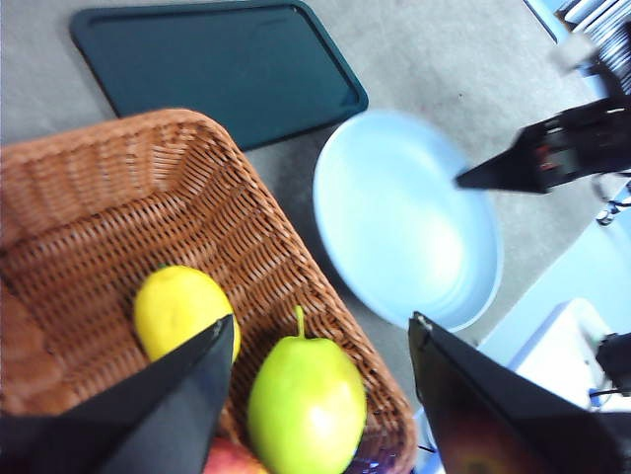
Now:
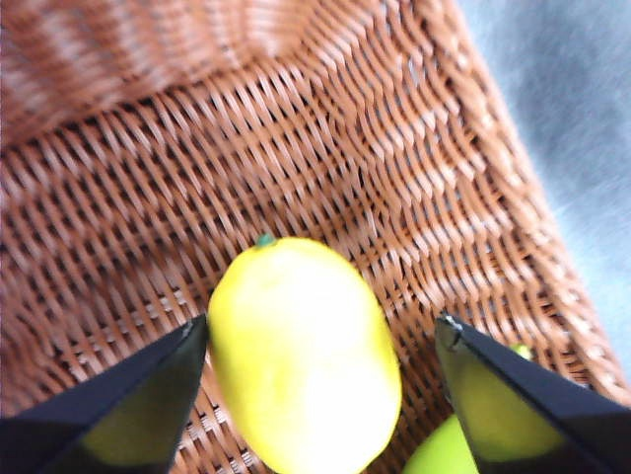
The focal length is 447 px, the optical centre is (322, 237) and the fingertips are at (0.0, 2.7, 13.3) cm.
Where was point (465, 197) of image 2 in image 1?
[267, 246]
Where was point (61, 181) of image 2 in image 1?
[57, 254]
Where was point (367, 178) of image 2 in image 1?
[220, 247]
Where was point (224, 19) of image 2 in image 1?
[137, 174]
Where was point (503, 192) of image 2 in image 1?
[282, 239]
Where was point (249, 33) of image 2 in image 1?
[150, 180]
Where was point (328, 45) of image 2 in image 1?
[193, 184]
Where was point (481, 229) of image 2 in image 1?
[278, 261]
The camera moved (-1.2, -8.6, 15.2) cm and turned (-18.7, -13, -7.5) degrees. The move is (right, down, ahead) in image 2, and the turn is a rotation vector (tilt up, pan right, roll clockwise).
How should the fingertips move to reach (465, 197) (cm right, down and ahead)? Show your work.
Same point in image 1: (267, 246)
Lens distortion: small
With the camera's turn undone = (267, 246) rotated by (18.7, 13, 7.5) degrees = (379, 95)
Disparity in y = 95 - 197 = -102 px
Pixels from centre = 95 - 237 = -142 px
Depth = (focal length · move down - pixels from centre · move ahead) / disparity = (447 · (-8.6) - (-142) · 15.2) / (-102) = (-3844.2 - (-2158.4)) / (-102) = -1685.8 / (-102) = 16.5 cm
Right of the camera = (x - centre x) · depth / focal length = (465 - 322) · 16.5 / 447 = 5.3 cm
Down from the camera = (y - centre y) · depth / focal length = (197 - 237) · 16.5 / 447 = -1.5 cm
Offset = (right, down, depth) - fingertips = (5.3, -1.5, 16.5) - (0.0, 2.7, 13.3) = (5.3, -4.2, 3.2) cm
Between the fingers? no
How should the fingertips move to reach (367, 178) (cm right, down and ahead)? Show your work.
Same point in image 1: (220, 247)
Lens distortion: small
With the camera's turn undone = (220, 247) rotated by (18.7, 13, 7.5) degrees = (331, 91)
Disparity in y = 91 - 178 = -87 px
Pixels from centre = 91 - 237 = -146 px
Depth = (focal length · move down - pixels from centre · move ahead) / disparity = (447 · (-8.6) - (-146) · 15.2) / (-87) = (-3844.2 - (-2219.2)) / (-87) = -1625 / (-87) = 18.7 cm
Right of the camera = (x - centre x) · depth / focal length = (367 - 322) · 18.7 / 447 = 1.9 cm
Down from the camera = (y - centre y) · depth / focal length = (178 - 237) · 18.7 / 447 = -2.5 cm
Offset = (right, down, depth) - fingertips = (1.9, -2.5, 18.7) - (0.0, 2.7, 13.3) = (1.9, -5.2, 5.4) cm
Between the fingers? no
